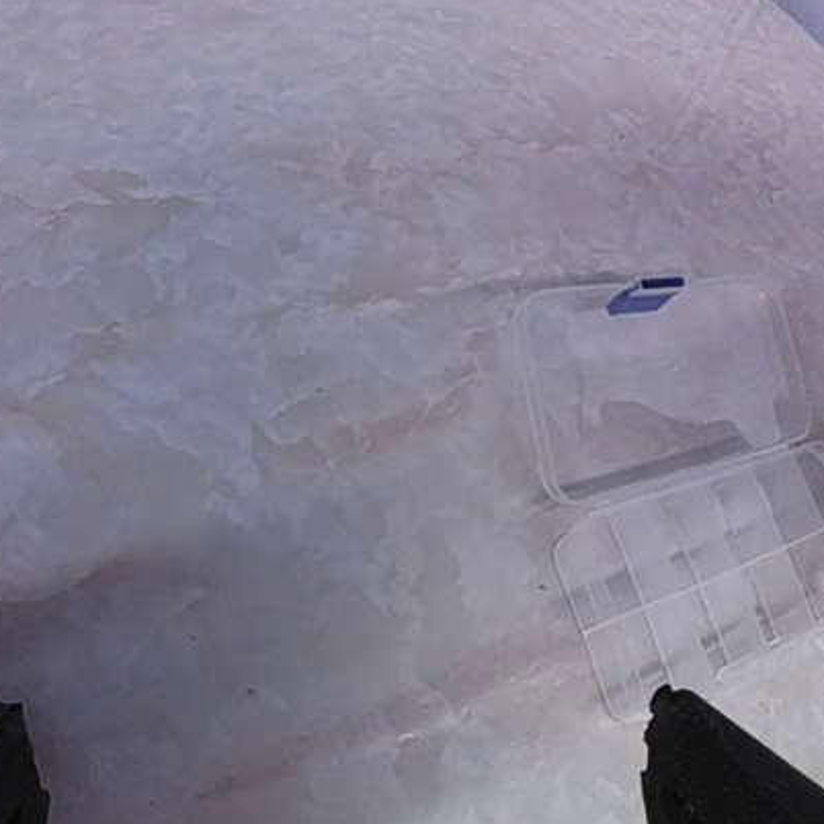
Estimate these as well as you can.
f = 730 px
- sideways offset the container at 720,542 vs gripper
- right: 13.4 cm
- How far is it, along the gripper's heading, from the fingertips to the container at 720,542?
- about 11.4 cm
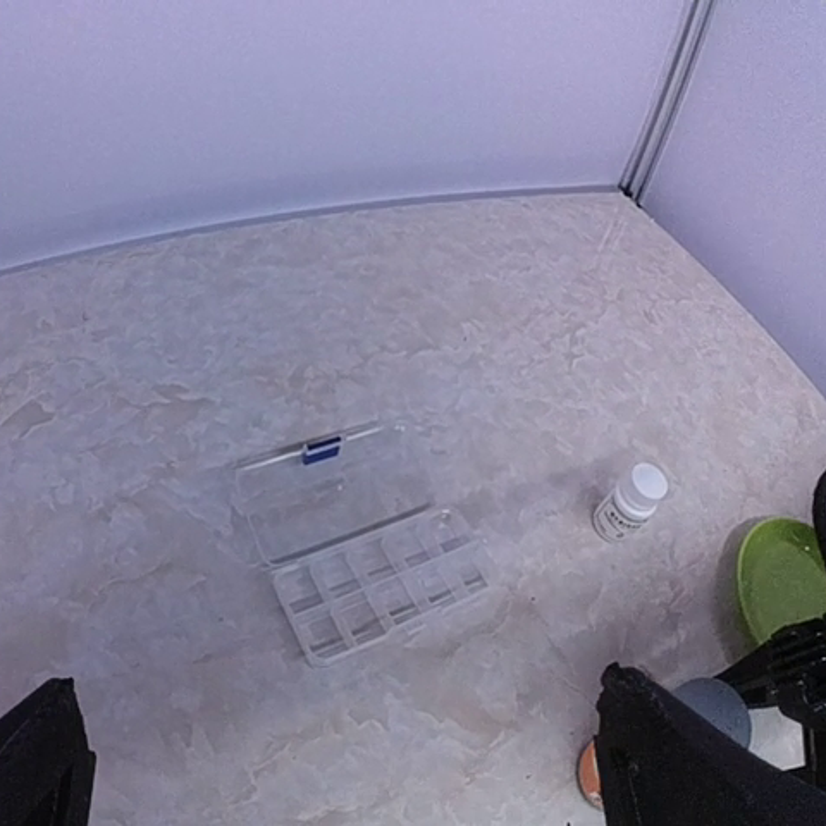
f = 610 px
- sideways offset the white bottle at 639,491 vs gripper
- right: 19.8 cm
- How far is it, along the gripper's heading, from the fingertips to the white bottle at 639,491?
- about 23.7 cm
